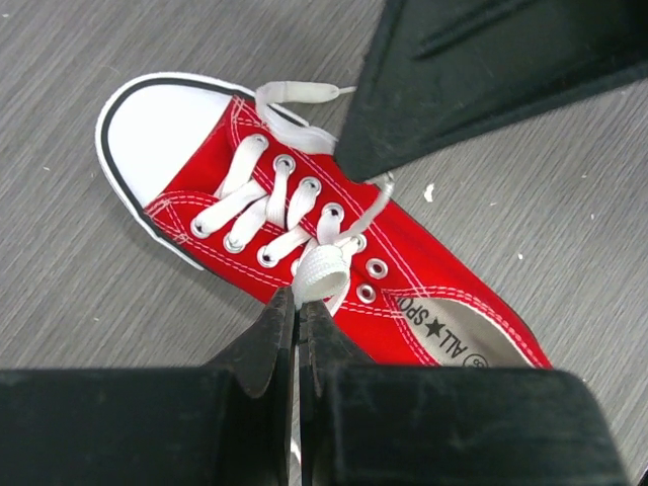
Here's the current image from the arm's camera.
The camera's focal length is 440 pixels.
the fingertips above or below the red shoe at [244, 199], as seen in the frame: below
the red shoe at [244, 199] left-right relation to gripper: left
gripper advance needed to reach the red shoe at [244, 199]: 6 centimeters
